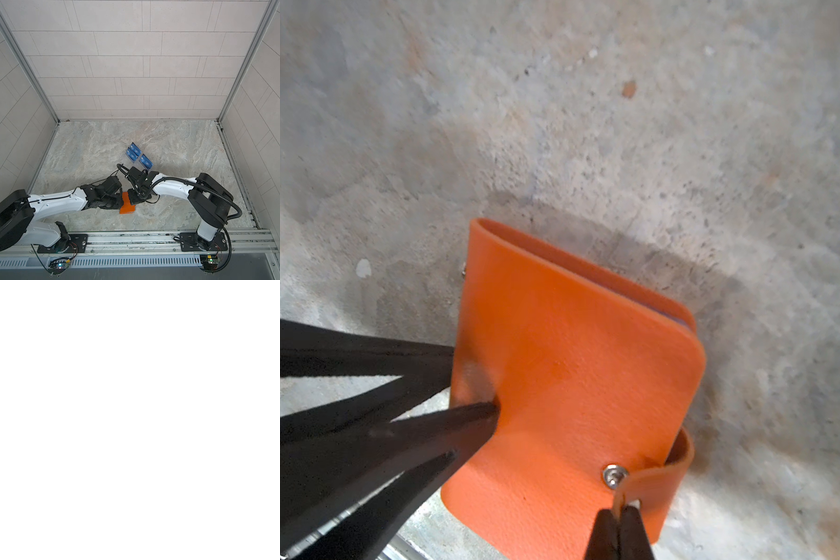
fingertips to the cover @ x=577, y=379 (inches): 1.5
